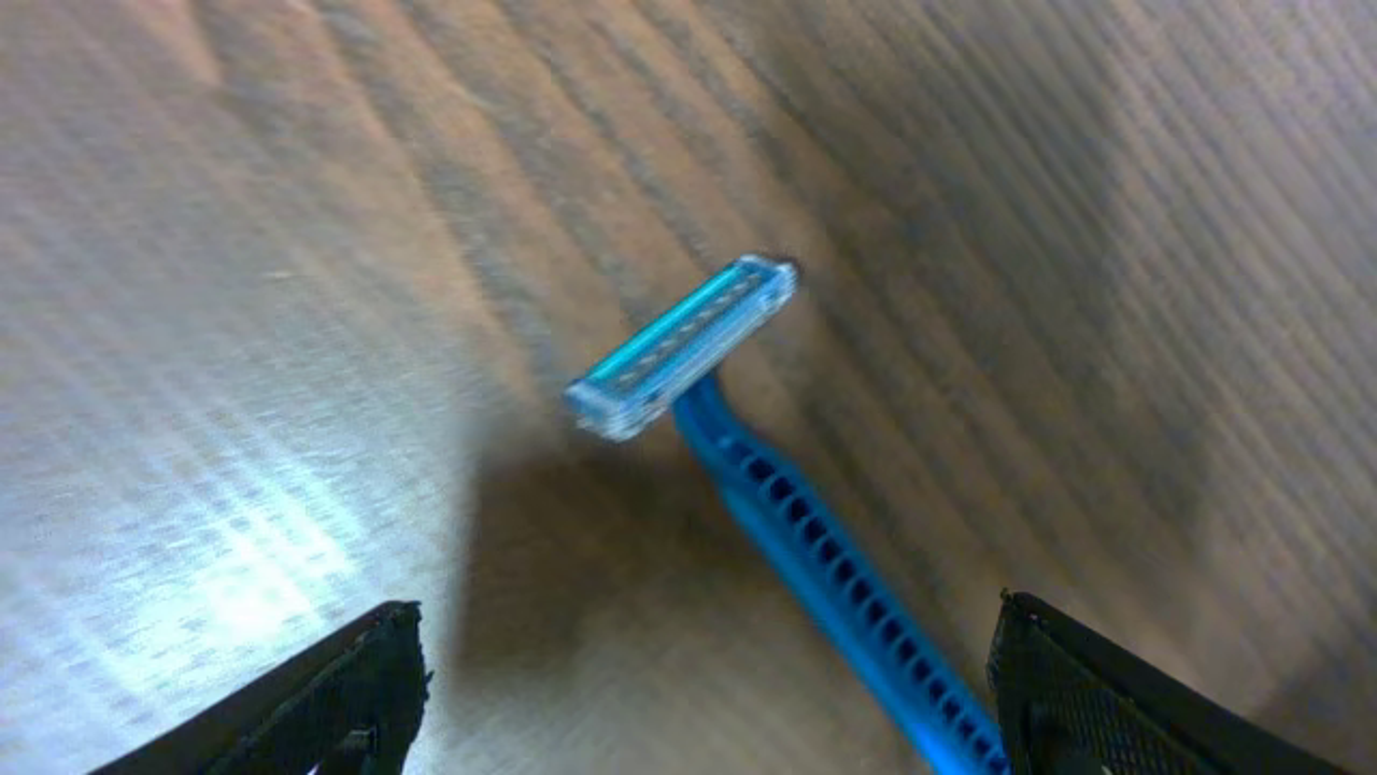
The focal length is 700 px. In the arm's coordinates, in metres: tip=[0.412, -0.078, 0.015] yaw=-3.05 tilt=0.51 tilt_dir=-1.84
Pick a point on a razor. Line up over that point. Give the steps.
Razor: at (741, 466)
Going straight down, the gripper lands at: (660, 588)
Offset right in the image ≈ 0.012 m
Offset up in the image ≈ 0.022 m
Image right, in the arm's axes = (cos(yaw), sin(yaw)) = (cos(-3.05), sin(-3.05)) = (-0.996, -0.091)
Image up, in the arm's axes = (-sin(yaw), cos(yaw)) = (0.091, -0.996)
Move = offset right · image right + offset up · image up = 0.012 · (-0.996, -0.091) + 0.022 · (0.091, -0.996) = (-0.010, -0.023) m
Goal = tip + move = (0.412, -0.078) + (-0.010, -0.023) = (0.402, -0.101) m
Distance to move = √((-0.010)² + (-0.023)²) = 0.025 m
Already lined up (within 0.02 m)? 0.025 ≥ 0.02, so no
